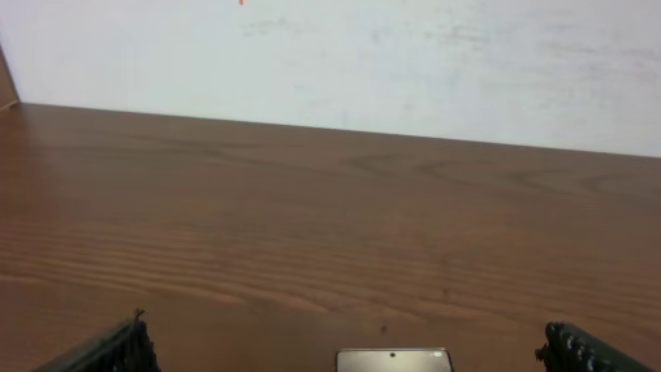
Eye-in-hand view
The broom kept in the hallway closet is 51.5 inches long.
(1) Does the spot at column 156, row 76 fall at a range of less than 1 metre from the camera? Answer yes or no.
Solution: yes
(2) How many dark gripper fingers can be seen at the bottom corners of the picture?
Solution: Two dark gripper fingers are visible.
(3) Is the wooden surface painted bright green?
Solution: No, it's brown.
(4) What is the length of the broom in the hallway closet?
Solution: 51.5 inches
(5) Distance from camera: which is greater, the white wall @ column 394, row 39 or the spot at column 361, row 294?
Solution: the white wall @ column 394, row 39
(6) quick q: the spot at column 132, row 249 farther from cam than the spot at column 621, row 35? Answer yes or no.
Solution: no
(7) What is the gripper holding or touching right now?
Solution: The gripper doesn't appear to be holding anything.
